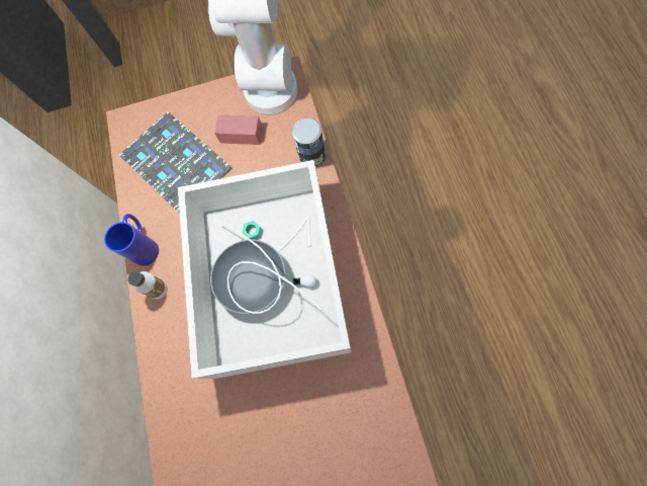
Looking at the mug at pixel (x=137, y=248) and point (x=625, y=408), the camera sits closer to the mug at pixel (x=137, y=248).
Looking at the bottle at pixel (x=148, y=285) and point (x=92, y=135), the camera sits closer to the bottle at pixel (x=148, y=285).
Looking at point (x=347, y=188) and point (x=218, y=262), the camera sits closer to point (x=218, y=262).
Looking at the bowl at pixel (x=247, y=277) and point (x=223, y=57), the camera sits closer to the bowl at pixel (x=247, y=277).
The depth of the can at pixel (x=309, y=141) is 36.7 inches.
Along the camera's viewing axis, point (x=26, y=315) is 38.6 inches out.
